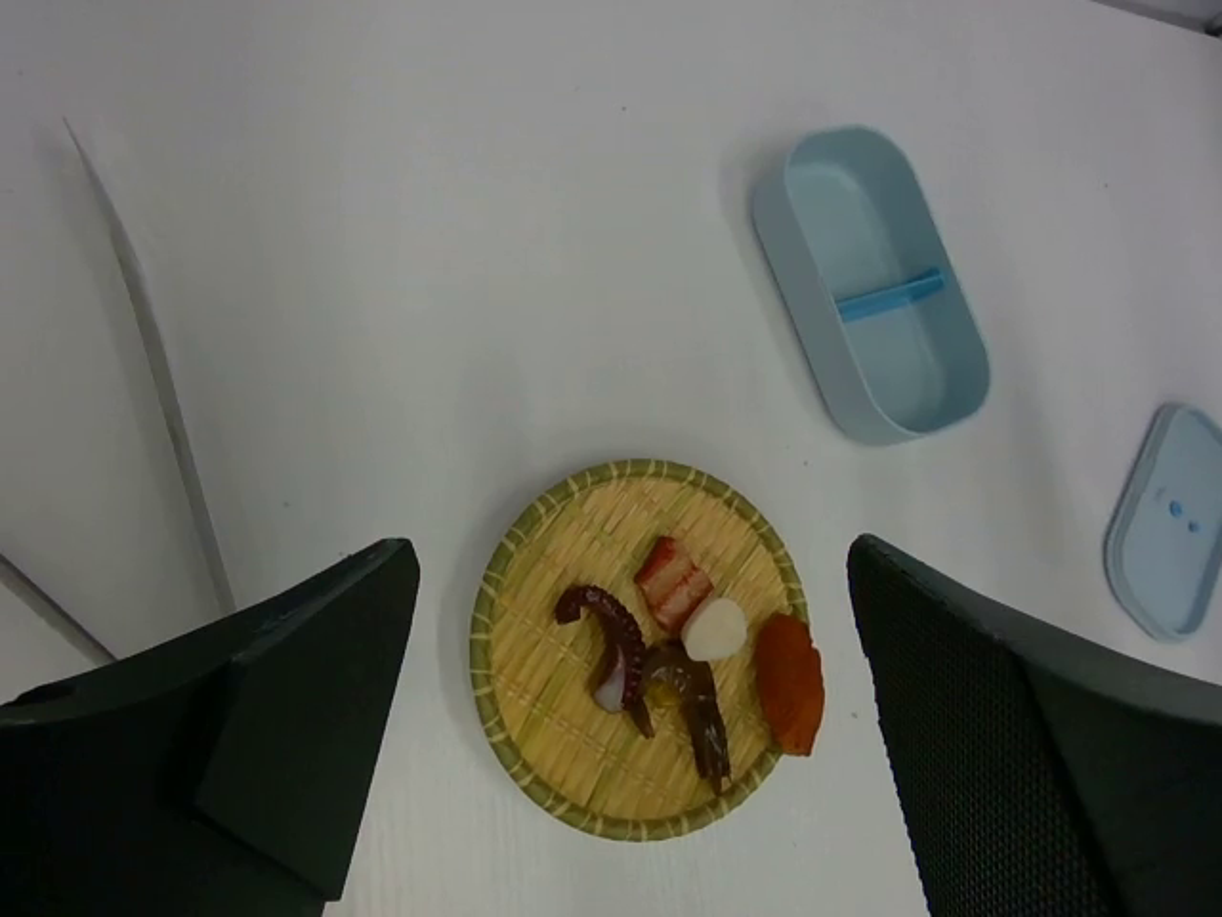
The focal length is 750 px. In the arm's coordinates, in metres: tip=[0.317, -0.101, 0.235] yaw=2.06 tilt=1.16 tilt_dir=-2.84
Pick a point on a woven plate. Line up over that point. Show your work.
Woven plate: at (501, 612)
Where the gripper would land: (451, 609)
Error right in the image ~ 0.020 m
Error up in the image ~ -0.001 m
Image right, in the arm's axes = (cos(yaw), sin(yaw)) = (cos(2.06), sin(2.06)) = (-0.470, 0.883)
Image up, in the arm's axes = (-sin(yaw), cos(yaw)) = (-0.883, -0.470)
Move = error right * image right + error up * image up = 0.020 * (-0.470, 0.883) + (-0.001) * (-0.883, -0.470) = (-0.009, 0.018) m
New position = tip + move = (0.317, -0.101) + (-0.009, 0.018) = (0.308, -0.083) m
Length of the move = sqrt((-0.009)**2 + 0.018**2) = 0.02012 m
Lined up already (within 0.02 m)? 0.02012 >= 0.02, so no
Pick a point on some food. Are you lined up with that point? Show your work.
Food: at (694, 646)
Where the gripper would land: (451, 609)
Error right in the image ~ 0.111 m
Error up in the image ~ -0.016 m
Image right, in the arm's axes = (cos(yaw), sin(yaw)) = (cos(2.06), sin(2.06)) = (-0.470, 0.883)
Image up, in the arm's axes = (-sin(yaw), cos(yaw)) = (-0.883, -0.470)
Move = error right * image right + error up * image up = 0.111 * (-0.470, 0.883) + (-0.016) * (-0.883, -0.470) = (-0.038, 0.106) m
New position = tip + move = (0.317, -0.101) + (-0.038, 0.106) = (0.279, 0.005) m
Length of the move = sqrt((-0.038)**2 + 0.106**2) = 0.113 m
Lined up (within 0.02 m)? 0.113 >= 0.02, so no
